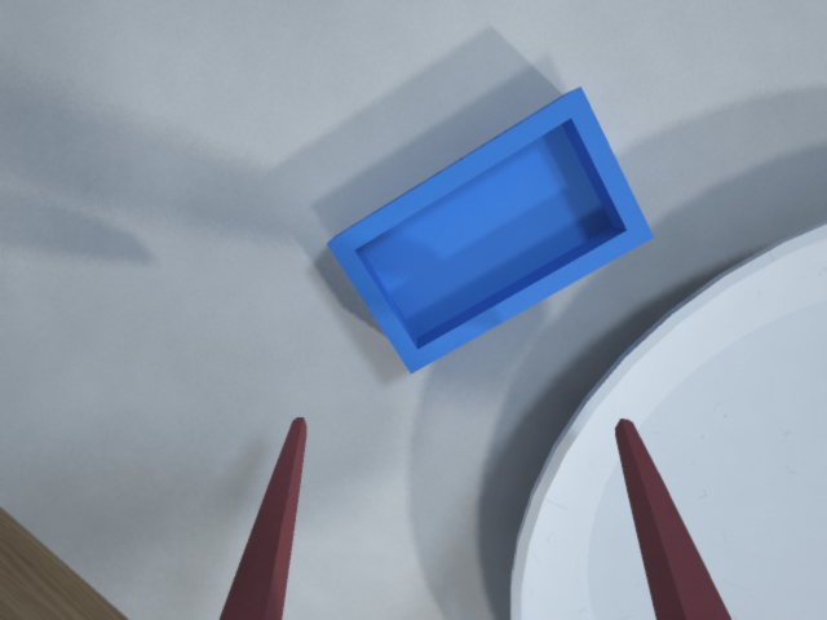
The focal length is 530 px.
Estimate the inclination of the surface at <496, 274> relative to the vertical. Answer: 90 deg.
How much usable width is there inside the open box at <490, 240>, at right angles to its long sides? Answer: 3 centimeters.
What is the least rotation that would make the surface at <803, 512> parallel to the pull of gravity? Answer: 90 deg.
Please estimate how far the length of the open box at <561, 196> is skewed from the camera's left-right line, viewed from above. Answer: 31 deg.
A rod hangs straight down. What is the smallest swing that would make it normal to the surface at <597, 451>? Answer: 22 deg.
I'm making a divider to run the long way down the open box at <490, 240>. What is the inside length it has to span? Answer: 7 centimeters.
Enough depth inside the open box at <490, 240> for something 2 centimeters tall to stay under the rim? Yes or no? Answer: No.
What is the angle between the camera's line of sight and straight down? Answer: 15 deg.
